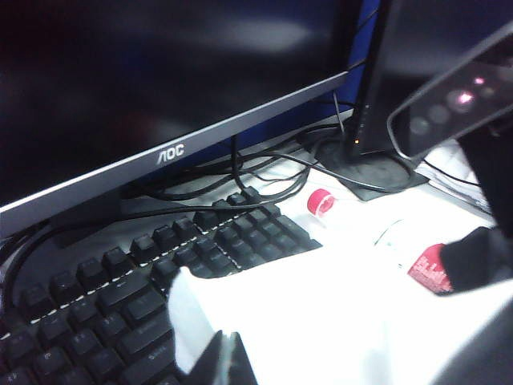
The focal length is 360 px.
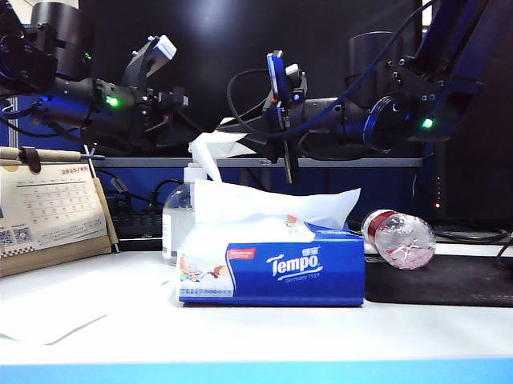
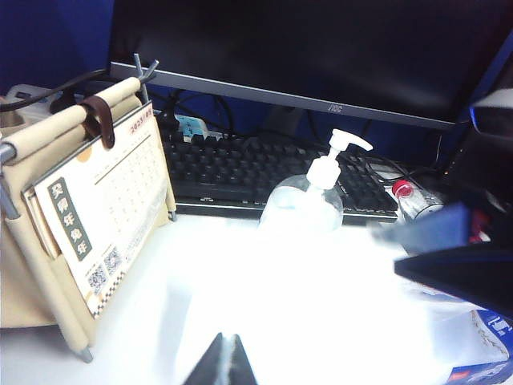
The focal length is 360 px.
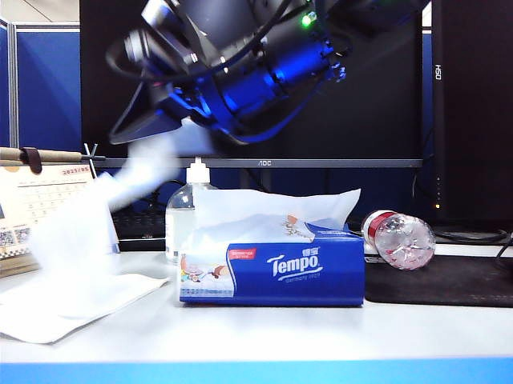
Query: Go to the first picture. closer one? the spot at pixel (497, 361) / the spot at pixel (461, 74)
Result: spot at pixel (497, 361)
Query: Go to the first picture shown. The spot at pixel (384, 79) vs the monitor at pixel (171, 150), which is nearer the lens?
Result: monitor at pixel (171, 150)
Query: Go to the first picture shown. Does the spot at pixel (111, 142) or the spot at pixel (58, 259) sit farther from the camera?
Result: spot at pixel (58, 259)
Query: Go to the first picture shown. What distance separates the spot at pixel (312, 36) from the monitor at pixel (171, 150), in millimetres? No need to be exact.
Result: 198
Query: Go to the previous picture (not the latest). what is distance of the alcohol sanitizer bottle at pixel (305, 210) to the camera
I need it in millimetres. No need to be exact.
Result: 372
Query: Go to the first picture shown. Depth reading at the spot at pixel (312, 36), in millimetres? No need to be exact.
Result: 356
